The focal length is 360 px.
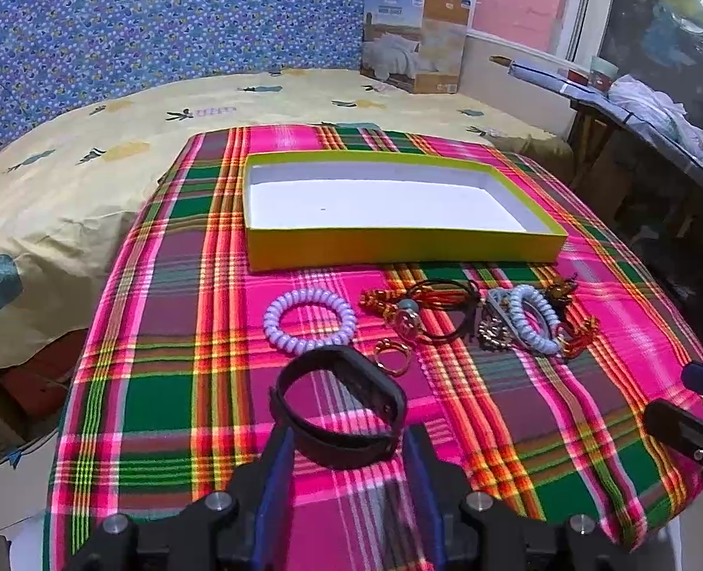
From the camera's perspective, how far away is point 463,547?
0.058 meters

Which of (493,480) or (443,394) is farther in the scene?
(443,394)

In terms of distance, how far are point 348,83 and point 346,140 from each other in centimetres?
110.5

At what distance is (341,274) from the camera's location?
0.246 meters

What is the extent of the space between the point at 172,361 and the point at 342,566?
0.135 metres

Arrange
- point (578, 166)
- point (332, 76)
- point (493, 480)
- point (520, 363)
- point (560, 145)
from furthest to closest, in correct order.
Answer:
point (332, 76)
point (560, 145)
point (578, 166)
point (520, 363)
point (493, 480)

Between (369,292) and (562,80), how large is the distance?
0.730m

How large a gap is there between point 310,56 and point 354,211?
1511 mm

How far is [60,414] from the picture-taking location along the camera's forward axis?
56.8 centimetres

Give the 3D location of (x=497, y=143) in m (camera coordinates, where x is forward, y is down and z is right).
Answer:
(0.937, -0.439, 0.429)

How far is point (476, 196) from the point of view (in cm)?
38.6

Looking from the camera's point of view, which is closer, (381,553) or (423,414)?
(381,553)

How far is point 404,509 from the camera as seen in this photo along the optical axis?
0.129 m

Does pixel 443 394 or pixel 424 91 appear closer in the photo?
pixel 443 394

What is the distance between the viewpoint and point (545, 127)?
1.234 metres

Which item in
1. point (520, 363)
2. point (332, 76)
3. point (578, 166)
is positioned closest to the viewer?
point (520, 363)

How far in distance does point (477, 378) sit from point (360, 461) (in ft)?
0.291

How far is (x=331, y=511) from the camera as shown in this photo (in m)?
0.126

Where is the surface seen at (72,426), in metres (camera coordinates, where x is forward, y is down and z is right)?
(0.129, 0.065, -0.144)

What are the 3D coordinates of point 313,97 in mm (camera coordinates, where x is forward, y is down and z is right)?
(1061, -635, -121)

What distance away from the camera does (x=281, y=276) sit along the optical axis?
23.7cm

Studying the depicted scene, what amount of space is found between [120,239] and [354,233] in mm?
415

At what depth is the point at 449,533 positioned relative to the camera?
0.062 m
